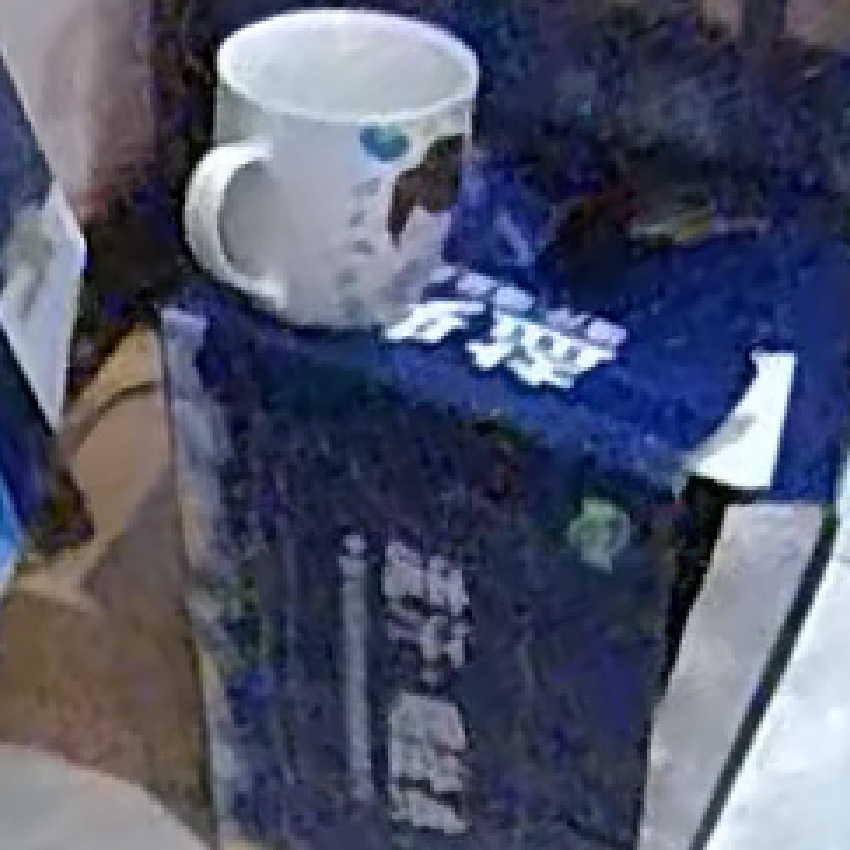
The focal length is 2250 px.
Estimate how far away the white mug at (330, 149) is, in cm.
75.4
